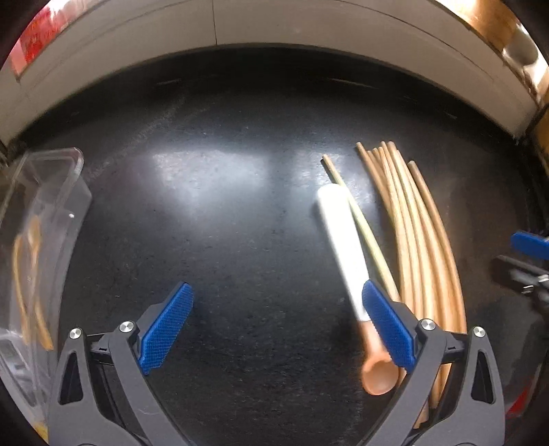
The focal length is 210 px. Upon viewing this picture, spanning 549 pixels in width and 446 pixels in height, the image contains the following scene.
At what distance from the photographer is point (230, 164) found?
0.154 meters

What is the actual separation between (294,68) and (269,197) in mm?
185

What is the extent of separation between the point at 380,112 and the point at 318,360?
247 millimetres

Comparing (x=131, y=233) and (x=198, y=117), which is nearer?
(x=131, y=233)

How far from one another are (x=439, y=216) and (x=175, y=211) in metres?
0.216

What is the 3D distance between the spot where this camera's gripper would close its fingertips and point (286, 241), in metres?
0.024

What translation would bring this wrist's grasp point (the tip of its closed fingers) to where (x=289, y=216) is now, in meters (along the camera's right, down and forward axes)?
(0.010, -0.038, 0.008)

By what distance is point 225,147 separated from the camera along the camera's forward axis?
161 millimetres

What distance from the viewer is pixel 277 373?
100 millimetres

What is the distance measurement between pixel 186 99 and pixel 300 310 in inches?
9.16

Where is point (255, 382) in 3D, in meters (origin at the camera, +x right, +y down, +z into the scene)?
(-0.011, 0.094, 0.097)

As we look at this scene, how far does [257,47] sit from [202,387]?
12.50 inches

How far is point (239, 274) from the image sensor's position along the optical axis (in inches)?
4.82

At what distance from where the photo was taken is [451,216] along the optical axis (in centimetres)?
14.7

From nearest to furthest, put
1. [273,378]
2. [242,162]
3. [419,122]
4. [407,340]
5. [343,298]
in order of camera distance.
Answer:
1. [407,340]
2. [273,378]
3. [343,298]
4. [242,162]
5. [419,122]

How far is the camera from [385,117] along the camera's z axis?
0.192m

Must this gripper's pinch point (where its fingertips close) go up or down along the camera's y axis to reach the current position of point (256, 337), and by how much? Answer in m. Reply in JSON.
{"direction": "down", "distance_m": 0.031}

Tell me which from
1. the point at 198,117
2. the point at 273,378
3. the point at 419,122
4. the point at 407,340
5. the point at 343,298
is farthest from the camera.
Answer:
the point at 419,122

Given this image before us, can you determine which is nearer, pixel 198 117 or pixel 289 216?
pixel 289 216

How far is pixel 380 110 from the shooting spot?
19.7 centimetres

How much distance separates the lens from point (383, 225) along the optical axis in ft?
0.456

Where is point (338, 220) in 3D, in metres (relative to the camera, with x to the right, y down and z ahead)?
(0.041, -0.002, 0.133)

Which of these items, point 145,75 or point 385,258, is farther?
point 145,75

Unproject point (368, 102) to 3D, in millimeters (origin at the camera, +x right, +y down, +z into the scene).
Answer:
(109, -140, 200)

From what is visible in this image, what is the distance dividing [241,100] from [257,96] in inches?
0.71

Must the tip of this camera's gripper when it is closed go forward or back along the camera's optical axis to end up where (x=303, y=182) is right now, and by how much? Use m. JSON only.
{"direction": "forward", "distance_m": 0.019}

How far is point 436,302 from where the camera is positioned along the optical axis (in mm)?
104
